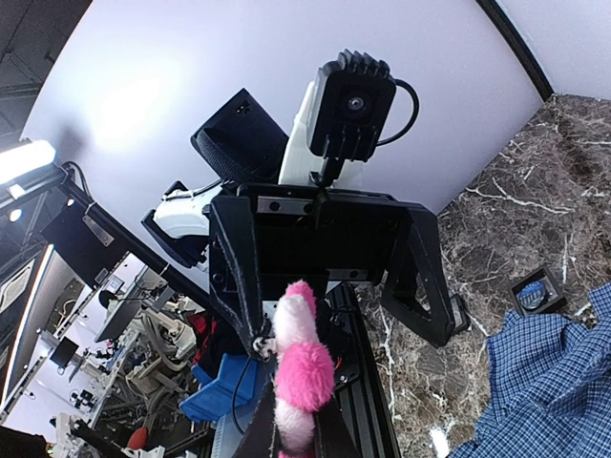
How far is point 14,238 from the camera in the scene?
322.5 cm

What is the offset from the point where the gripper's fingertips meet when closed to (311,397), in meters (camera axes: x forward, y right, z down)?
(-0.025, 0.003, -0.014)

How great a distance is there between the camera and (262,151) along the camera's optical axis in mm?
238

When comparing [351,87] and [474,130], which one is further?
[474,130]

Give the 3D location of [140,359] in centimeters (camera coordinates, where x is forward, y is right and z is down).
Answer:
(242.4, -133.3, 110.4)

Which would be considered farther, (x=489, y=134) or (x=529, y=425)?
(x=489, y=134)

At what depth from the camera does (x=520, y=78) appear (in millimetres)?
591

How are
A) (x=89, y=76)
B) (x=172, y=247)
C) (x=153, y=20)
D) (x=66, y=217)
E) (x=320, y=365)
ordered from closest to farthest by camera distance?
(x=320, y=365) < (x=172, y=247) < (x=153, y=20) < (x=89, y=76) < (x=66, y=217)

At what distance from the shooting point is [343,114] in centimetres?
15.4

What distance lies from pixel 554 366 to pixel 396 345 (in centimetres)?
31.6

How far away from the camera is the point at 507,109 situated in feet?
2.030

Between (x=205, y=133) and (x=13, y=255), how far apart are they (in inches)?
193.80

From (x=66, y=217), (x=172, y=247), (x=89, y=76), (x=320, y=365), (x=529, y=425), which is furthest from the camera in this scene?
(x=66, y=217)

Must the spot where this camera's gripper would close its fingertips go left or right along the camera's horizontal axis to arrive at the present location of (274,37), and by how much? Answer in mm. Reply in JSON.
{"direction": "left", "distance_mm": 46}

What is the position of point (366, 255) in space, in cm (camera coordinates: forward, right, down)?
(20.2, 4.3, 1.6)

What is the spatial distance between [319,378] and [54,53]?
331.4 centimetres

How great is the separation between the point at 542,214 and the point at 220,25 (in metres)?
0.698

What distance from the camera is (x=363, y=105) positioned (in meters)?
0.150

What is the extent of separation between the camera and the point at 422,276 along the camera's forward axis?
0.508ft

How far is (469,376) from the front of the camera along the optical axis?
377 millimetres

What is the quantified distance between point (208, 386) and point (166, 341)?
2095mm

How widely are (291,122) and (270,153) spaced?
17.29 inches

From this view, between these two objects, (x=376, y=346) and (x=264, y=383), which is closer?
(x=376, y=346)

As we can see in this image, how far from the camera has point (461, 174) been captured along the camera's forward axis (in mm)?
681

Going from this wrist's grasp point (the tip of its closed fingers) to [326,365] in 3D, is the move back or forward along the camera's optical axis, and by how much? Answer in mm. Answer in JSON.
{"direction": "back", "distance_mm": 20}

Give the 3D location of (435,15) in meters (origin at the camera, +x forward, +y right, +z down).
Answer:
(0.553, 0.296, -0.457)

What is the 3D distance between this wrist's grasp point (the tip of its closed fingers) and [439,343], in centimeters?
7.8
